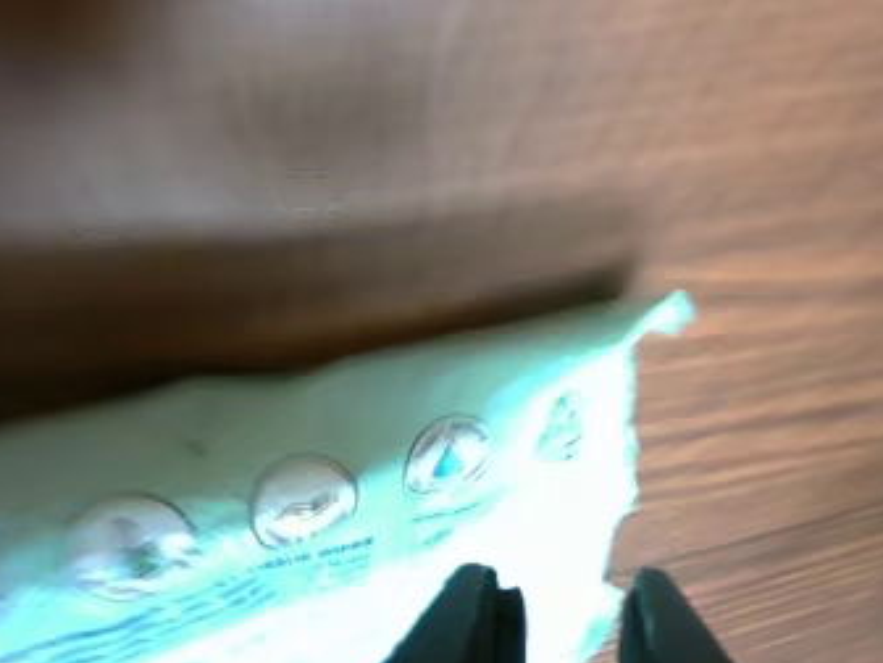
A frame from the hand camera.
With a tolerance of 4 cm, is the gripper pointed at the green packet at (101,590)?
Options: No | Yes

No

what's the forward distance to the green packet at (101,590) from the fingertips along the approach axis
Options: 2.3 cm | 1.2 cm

1.2 cm

